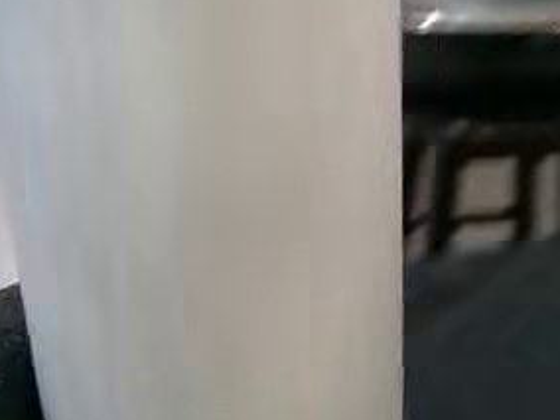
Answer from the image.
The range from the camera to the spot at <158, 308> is 0.063 m.
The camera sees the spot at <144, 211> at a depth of 0.061 m.
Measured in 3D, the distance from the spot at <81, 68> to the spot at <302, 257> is 0.022 m.
